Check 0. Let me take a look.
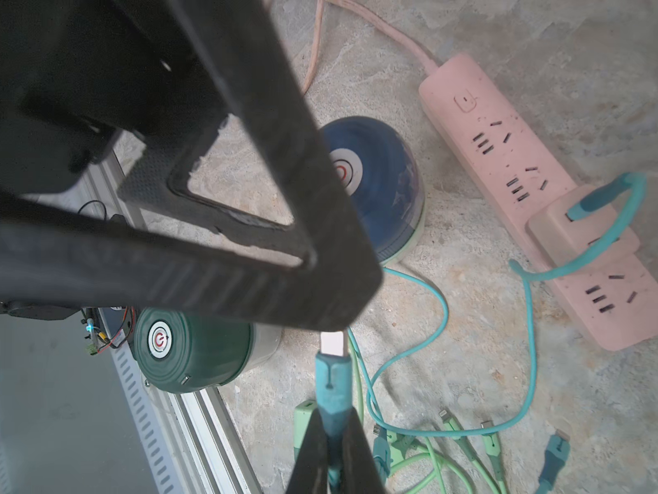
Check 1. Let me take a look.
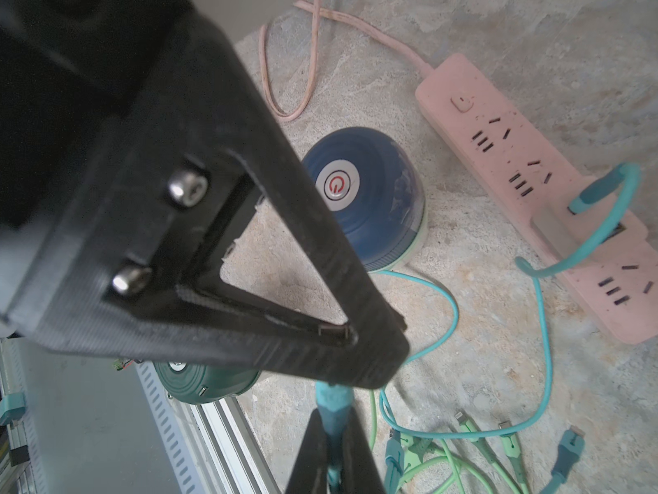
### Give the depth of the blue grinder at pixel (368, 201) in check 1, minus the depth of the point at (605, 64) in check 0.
-58 millimetres.

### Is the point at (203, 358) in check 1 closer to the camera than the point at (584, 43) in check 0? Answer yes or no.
Yes.

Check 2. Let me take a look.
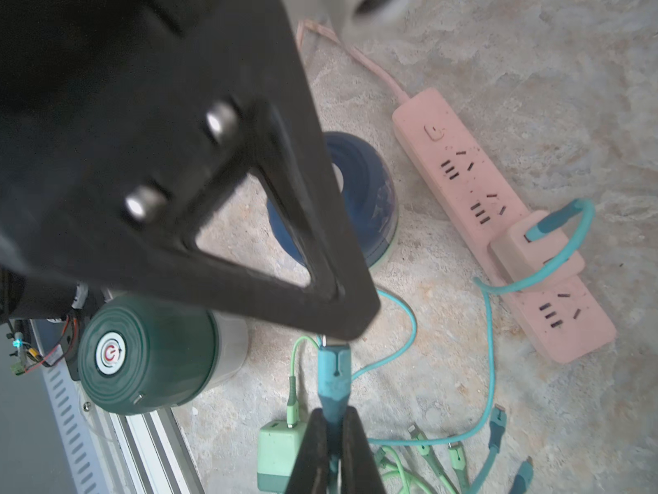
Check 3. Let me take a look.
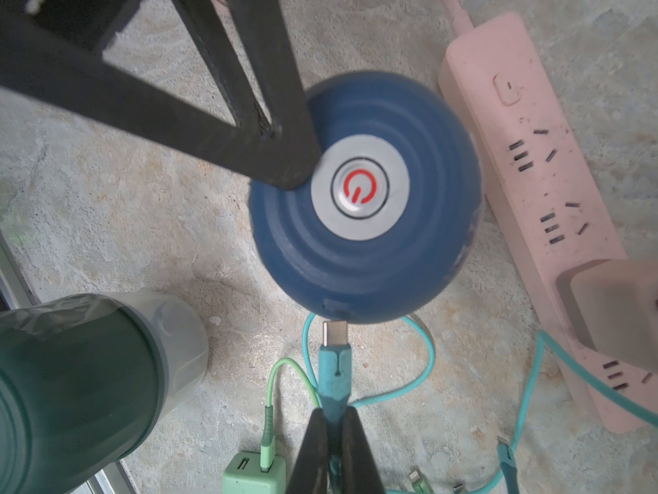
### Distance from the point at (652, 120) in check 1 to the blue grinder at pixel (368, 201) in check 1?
216 millimetres.

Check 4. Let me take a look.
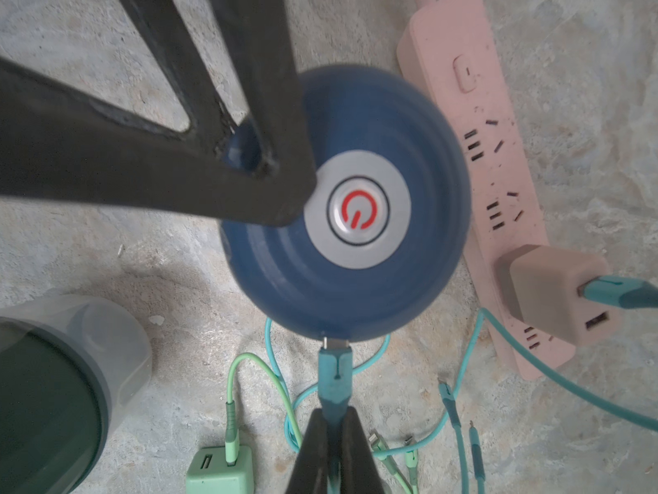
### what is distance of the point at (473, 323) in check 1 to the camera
228 millimetres.

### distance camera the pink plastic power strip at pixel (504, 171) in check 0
209 millimetres.

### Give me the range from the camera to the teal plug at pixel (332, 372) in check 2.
80 millimetres.

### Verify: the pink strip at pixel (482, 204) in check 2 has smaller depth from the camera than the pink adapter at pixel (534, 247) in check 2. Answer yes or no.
No.

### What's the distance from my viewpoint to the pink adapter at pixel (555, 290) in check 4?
135 millimetres.

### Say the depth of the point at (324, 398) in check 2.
81 millimetres.

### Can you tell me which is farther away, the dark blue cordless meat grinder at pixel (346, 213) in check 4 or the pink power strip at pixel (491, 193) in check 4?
The pink power strip.

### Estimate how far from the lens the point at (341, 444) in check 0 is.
76 millimetres.

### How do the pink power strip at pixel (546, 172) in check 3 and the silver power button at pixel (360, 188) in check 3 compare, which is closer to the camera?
The silver power button.

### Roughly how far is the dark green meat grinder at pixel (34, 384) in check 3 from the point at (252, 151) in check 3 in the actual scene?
128 millimetres.

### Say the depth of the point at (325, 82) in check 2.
325 millimetres.

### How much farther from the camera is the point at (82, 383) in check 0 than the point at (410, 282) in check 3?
335 millimetres.

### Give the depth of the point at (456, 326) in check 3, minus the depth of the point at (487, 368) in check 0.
-30 millimetres.

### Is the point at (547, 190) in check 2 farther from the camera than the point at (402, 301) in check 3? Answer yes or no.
Yes.

